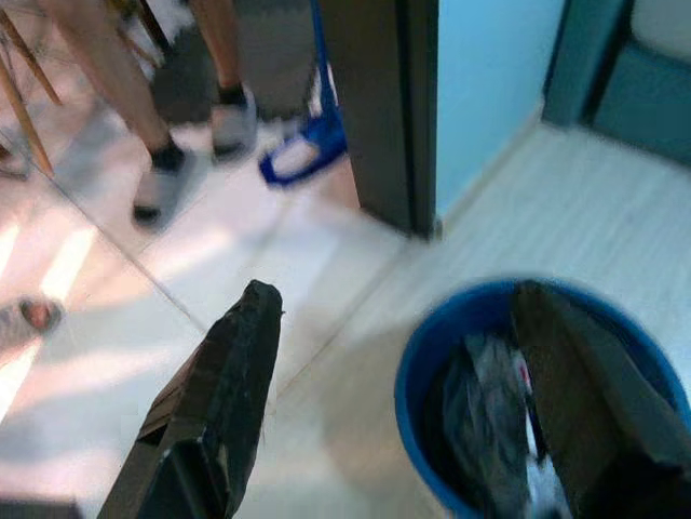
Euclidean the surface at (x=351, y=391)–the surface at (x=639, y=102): 818 millimetres.
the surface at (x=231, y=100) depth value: 1111 millimetres.
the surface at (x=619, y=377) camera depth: 74 millimetres.
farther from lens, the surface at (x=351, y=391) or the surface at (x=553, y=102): The surface at (x=553, y=102).
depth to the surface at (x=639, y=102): 911 millimetres.
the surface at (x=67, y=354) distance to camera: 888 millimetres.
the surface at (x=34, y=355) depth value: 896 millimetres.
